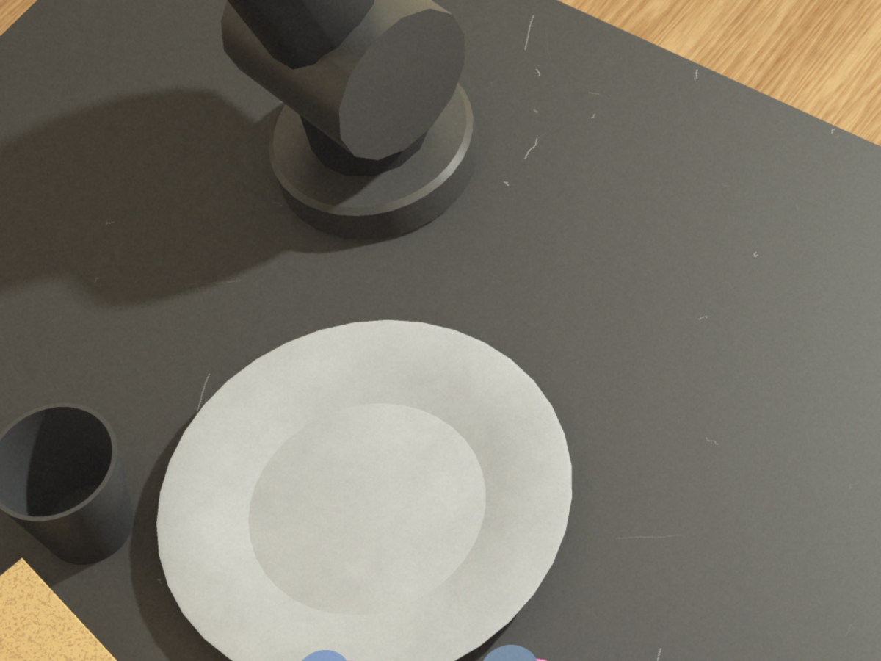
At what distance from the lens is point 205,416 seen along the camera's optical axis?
139.0cm

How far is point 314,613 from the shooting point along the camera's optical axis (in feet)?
4.295

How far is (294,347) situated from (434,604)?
21.2 centimetres

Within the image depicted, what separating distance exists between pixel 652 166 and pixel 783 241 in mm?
111

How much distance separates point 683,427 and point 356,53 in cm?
31.0

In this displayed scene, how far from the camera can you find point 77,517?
1298 mm

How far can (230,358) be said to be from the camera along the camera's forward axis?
1.434m

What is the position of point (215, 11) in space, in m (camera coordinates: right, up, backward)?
(-0.170, 0.241, -1.619)

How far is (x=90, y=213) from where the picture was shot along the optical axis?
1527 millimetres

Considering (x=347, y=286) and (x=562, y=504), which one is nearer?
(x=562, y=504)

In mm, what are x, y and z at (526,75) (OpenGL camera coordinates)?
(61, 182, -1531)

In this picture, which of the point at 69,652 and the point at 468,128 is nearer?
the point at 69,652

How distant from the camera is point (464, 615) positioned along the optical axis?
1283 millimetres

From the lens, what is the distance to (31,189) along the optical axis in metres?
1.549

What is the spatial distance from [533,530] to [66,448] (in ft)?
0.996

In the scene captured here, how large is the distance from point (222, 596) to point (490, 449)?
0.190 meters

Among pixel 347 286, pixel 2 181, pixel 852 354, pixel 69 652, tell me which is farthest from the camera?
pixel 2 181

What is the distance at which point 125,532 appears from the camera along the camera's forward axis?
4.462 feet

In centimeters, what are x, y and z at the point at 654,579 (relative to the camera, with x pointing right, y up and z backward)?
(12.9, -15.0, -128.9)

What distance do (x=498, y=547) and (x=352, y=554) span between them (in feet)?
0.302

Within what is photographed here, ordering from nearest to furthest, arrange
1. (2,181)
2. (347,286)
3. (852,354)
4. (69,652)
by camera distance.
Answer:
(69,652)
(852,354)
(347,286)
(2,181)

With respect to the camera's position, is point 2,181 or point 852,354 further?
point 2,181

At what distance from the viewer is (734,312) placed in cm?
138.7
